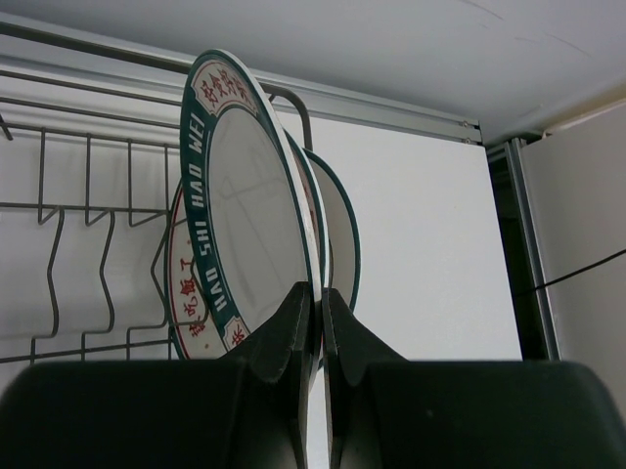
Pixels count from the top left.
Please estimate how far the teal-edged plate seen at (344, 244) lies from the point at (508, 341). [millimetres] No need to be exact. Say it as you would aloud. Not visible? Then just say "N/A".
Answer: Four hundred forty millimetres.
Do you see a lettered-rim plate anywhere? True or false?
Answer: True.
